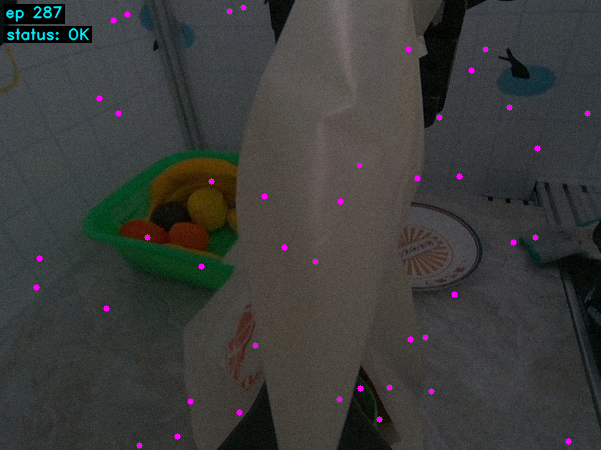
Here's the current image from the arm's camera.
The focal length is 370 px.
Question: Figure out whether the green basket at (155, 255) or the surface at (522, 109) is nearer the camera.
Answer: The nearer one is the green basket at (155, 255).

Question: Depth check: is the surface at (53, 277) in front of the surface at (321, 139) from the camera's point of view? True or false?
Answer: false

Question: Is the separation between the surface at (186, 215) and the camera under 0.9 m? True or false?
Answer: true

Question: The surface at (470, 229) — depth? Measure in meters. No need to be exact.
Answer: That's 0.56 m.

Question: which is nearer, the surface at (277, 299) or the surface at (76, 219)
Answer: Closer: the surface at (277, 299)

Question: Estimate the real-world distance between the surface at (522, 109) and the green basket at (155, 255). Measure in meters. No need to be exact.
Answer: 0.64 m or so.

